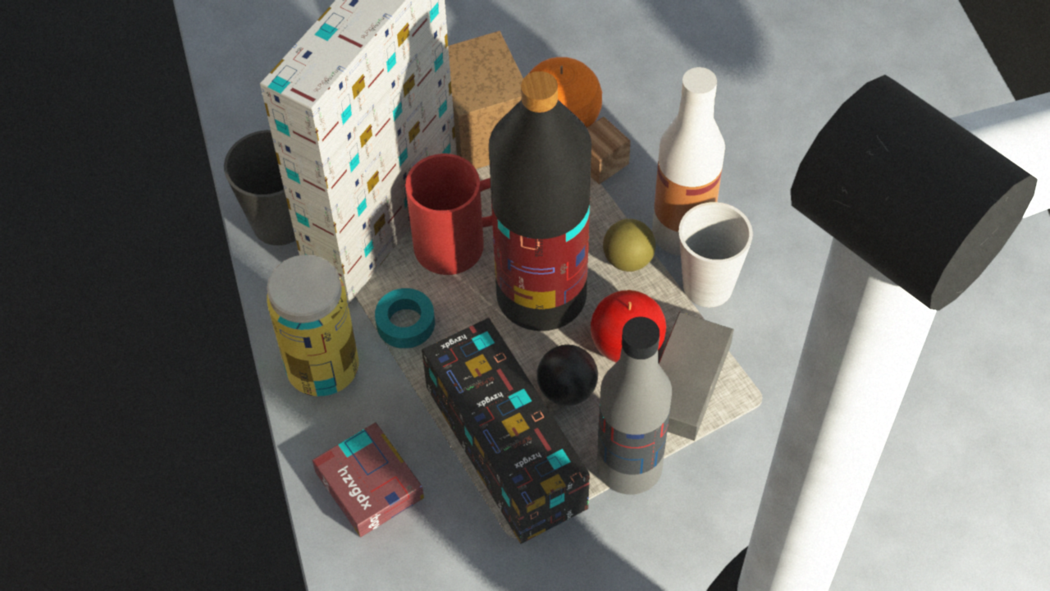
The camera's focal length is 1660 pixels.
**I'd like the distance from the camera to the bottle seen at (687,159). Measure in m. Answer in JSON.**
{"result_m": 1.51}

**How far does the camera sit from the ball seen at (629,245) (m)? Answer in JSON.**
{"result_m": 1.58}

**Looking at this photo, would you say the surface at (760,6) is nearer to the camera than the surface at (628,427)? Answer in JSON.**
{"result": false}

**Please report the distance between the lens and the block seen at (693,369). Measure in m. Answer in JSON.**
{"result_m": 1.52}

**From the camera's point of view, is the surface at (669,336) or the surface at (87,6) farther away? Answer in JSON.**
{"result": "surface at (87,6)"}

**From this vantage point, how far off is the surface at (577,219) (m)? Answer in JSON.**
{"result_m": 1.45}

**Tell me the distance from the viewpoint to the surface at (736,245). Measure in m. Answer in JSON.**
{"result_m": 1.57}

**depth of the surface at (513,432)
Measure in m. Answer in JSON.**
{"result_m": 1.44}

